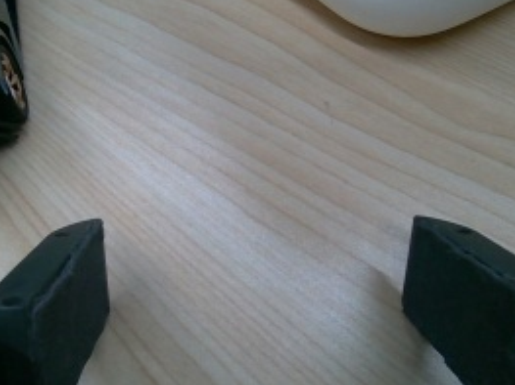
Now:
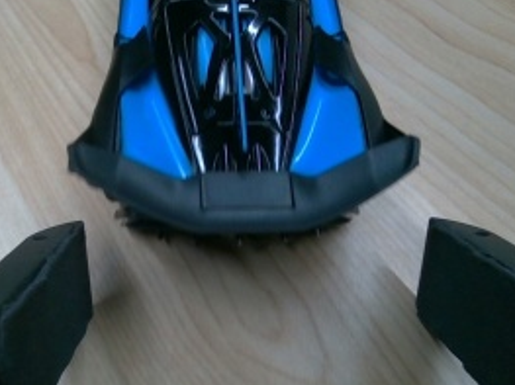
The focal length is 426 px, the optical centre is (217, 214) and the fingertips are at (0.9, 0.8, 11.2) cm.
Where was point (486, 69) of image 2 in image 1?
out of view
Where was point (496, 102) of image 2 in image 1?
[165, 23]
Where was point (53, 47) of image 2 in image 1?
out of view
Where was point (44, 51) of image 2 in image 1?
out of view
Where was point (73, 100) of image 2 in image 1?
out of view
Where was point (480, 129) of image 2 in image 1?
[150, 47]
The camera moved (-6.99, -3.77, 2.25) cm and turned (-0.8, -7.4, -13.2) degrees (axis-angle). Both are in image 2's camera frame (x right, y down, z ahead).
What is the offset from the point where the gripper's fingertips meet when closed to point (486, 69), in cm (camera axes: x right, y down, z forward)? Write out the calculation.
Match in image 1: out of view, so can't triangulate
Depth by eye ≈ 14.0 cm
Right of the camera = (x − centre x) × depth ÷ focal length = (486 − 217) × 14.0 ÷ 426 = 8.8 cm
Down from the camera = (y − centre y) × depth ÷ focal length = (69 − 214) × 14.0 ÷ 426 = -4.8 cm
From the fingertips = (right, down, depth) − fingertips = (8.8, -4.8, 14.0) − (0.9, 0.8, 11.2) = (7.9, -5.6, 2.8) cm
Would closing now pinch that exact spot? no
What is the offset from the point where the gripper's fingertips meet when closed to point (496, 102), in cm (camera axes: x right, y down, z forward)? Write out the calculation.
Match in image 1: (165, 23)
Lens distortion: small
Corrected for the turn = (165, 23) rotated by (0.8, 7.4, 13.2) degrees = (265, 15)
Shift in x = 265 − 496 = -231 px
Pixels from centre = 265 − 217 = 48 px
Depth = (focal length × move right − pixels from centre × move ahead) ÷ shift = (426 × (-6.99) − 48 × 2.25) ÷ (-231) = (-2977.74 − 108) ÷ (-231) = -3085.74 ÷ (-231) = 13.4 cm
Right of the camera = (x − centre x) × depth ÷ focal length = (496 − 217) × 13.4 ÷ 426 = 8.8 cm
Down from the camera = (y − centre y) × depth ÷ focal length = (102 − 214) × 13.4 ÷ 426 = -3.5 cm
From the fingertips = (right, down, depth) − fingertips = (8.8, -3.5, 13.4) − (0.9, 0.8, 11.2) = (7.9, -4.3, 2.2) cm
Would closing now pinch that exact spot? no
